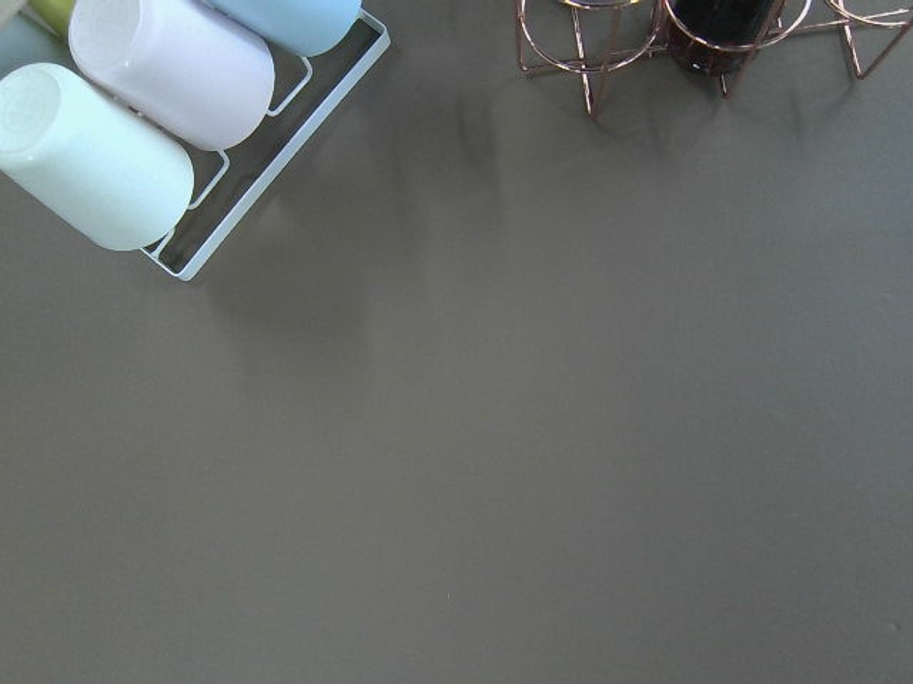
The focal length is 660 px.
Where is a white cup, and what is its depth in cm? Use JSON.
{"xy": [93, 163], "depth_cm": 33.0}
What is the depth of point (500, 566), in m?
0.41
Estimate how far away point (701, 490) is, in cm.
40.5
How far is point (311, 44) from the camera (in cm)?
38.7
